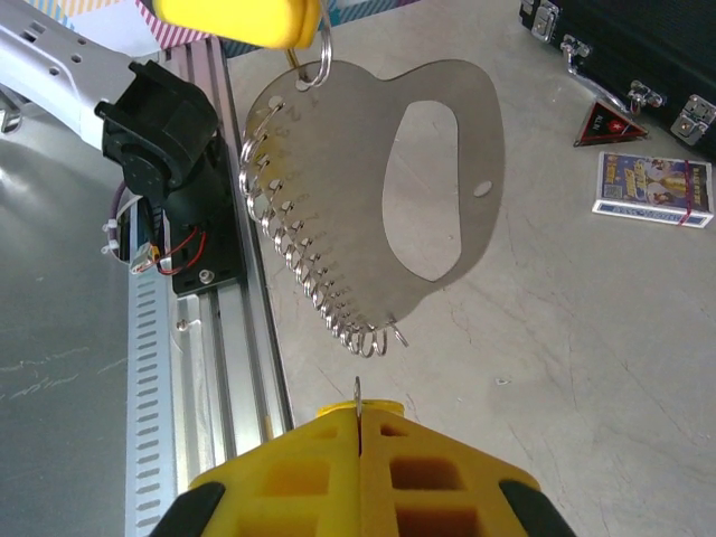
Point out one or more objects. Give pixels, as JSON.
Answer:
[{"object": "keyring", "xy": [326, 58]}]

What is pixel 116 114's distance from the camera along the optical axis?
32.1cm

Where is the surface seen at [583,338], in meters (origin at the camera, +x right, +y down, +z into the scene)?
(0.181, 0.054, 0.343)

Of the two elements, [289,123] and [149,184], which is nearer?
[289,123]

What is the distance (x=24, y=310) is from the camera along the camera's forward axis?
0.434 m

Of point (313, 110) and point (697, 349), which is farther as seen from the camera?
point (697, 349)

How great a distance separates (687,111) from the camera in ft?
1.261

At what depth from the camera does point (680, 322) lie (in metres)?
0.338

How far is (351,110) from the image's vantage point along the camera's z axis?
0.121 m

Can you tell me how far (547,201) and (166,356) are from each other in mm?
375

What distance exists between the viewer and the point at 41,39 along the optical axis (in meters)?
0.315

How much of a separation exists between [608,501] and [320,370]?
220 mm

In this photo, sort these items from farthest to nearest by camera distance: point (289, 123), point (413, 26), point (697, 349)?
point (413, 26), point (697, 349), point (289, 123)

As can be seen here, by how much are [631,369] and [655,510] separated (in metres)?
0.093

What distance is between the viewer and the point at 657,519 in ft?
0.919

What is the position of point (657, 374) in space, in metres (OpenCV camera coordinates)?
(0.225, 0.077, 0.322)

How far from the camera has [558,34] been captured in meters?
0.478

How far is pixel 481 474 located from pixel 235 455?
316 millimetres
